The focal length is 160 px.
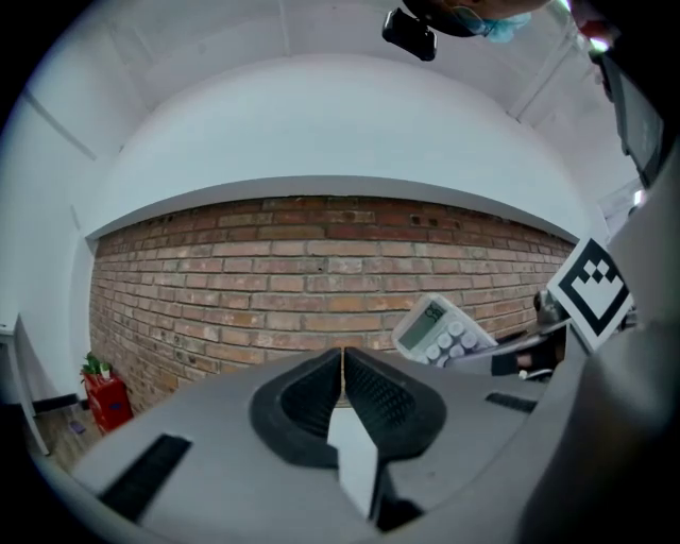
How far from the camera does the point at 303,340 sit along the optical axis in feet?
1.447

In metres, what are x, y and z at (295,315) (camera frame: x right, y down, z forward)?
(-0.132, 0.130, 0.456)

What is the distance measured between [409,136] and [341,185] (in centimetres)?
32.6

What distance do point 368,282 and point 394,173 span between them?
32.8 cm

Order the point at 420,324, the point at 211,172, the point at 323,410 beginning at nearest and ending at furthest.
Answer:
the point at 323,410
the point at 420,324
the point at 211,172

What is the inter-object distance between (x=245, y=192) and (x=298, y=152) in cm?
20.9

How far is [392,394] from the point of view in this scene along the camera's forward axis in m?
0.063

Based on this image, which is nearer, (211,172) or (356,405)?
(356,405)

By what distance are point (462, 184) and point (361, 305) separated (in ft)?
1.694

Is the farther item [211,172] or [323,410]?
[211,172]

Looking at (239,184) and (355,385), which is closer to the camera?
(355,385)

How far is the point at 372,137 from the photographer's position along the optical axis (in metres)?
0.428

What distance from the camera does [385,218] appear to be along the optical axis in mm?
527

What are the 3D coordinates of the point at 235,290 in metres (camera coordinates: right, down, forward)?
(-0.342, 0.064, 0.466)

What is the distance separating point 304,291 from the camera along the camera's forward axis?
0.474 meters

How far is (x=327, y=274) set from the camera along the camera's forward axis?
0.485 m

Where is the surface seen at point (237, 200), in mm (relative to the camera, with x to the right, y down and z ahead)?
(-396, -272, 525)

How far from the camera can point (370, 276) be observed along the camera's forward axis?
0.486 metres

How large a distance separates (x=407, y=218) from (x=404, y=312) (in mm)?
326

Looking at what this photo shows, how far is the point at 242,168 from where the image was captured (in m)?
0.392

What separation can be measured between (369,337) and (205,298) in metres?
0.559

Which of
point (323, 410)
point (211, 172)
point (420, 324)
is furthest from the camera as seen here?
point (211, 172)

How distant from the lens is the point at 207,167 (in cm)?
39.5
